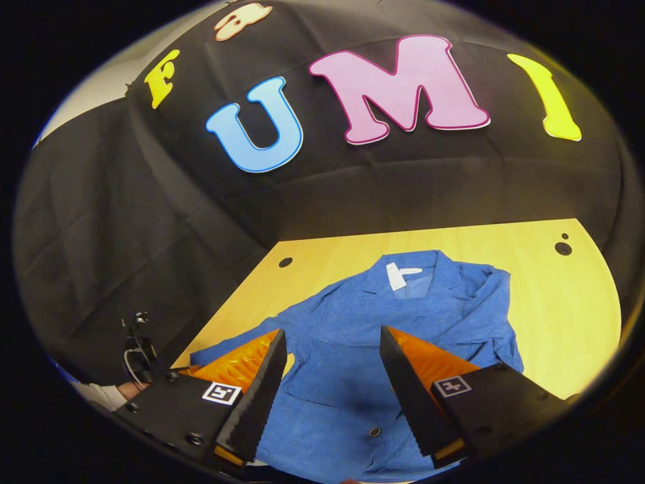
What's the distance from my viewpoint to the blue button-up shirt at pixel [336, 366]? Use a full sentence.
The estimated depth of the blue button-up shirt at pixel [336, 366] from the camera is 13.3 inches.
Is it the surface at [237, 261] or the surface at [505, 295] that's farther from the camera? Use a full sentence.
Of the surface at [237, 261] and the surface at [505, 295], the more distant from the viewpoint is the surface at [237, 261].
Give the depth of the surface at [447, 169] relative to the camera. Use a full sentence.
From the viewpoint of this photo, the surface at [447, 169] is 17.1 inches away.
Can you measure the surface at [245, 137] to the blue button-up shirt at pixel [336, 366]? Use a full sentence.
The direct distance between the surface at [245, 137] and the blue button-up shirt at pixel [336, 366] works out to 28.5 inches.
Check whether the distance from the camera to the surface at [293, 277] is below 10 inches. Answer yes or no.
No
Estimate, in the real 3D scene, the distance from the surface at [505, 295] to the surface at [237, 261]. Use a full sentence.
The distance of the surface at [505, 295] from the surface at [237, 261] is about 41.9 inches.
